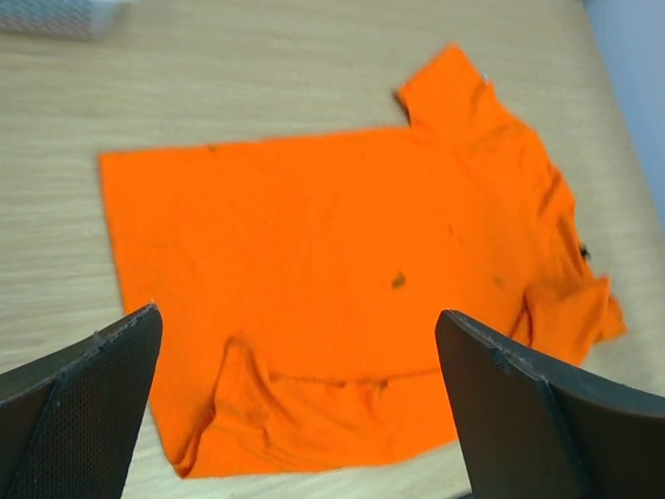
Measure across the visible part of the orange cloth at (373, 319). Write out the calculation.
Actual size ~ 35.2 cm
Edge pixels: (316, 136), (415, 453)
Size in the image = sqrt((415 - 316)**2 + (453 - 136)**2) = 332 px
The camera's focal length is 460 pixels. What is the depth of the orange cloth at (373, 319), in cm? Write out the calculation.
Depth = focal length * actual size / size in the image = 460 * 35.2 / 332 = 48.8 cm
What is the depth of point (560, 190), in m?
0.65
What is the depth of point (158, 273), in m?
0.41
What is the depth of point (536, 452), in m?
0.09
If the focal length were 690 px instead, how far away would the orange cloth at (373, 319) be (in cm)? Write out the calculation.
Depth = focal length * actual size / size in the image = 690 * 35.2 / 332 = 73.2 cm
